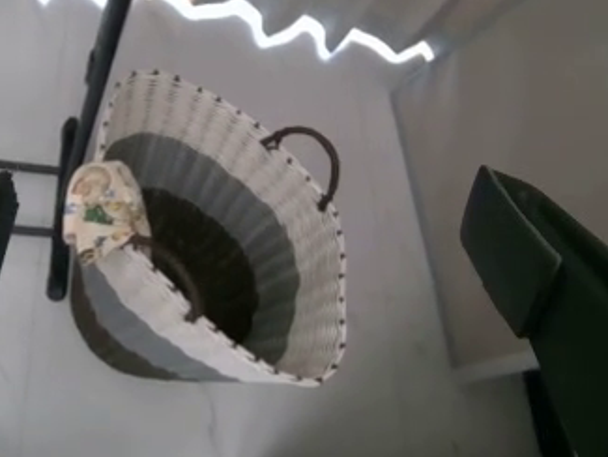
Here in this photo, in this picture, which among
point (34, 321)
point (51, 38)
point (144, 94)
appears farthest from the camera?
point (51, 38)

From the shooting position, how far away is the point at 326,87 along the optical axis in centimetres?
164.4

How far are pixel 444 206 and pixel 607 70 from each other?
453mm

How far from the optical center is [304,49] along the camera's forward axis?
164.9 cm

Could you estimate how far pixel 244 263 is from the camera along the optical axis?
3.860ft

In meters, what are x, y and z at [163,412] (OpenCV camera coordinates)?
(-0.274, 0.358, 1.161)

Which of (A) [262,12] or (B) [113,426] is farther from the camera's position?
(A) [262,12]

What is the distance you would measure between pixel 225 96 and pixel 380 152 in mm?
441

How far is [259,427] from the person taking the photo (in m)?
1.243

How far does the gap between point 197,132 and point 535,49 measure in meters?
0.834

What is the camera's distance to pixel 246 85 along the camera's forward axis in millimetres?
1529

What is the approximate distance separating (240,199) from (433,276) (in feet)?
2.176

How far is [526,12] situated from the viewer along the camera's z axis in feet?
4.768

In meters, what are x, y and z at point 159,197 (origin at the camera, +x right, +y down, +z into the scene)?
(-0.283, -0.060, 1.159)

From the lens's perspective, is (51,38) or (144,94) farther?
(51,38)

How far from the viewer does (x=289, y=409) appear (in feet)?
4.214

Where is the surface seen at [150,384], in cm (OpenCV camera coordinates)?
(-30.2, 30.6, 116.6)

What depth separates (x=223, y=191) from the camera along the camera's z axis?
110.5cm

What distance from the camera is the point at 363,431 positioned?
1348mm

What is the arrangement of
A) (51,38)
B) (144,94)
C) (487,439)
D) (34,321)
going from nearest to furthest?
(144,94) → (34,321) → (51,38) → (487,439)

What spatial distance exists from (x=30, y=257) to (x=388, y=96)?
1.061 m

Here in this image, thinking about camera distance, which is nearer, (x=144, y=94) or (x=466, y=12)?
(x=144, y=94)

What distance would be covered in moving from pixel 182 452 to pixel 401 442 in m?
0.490
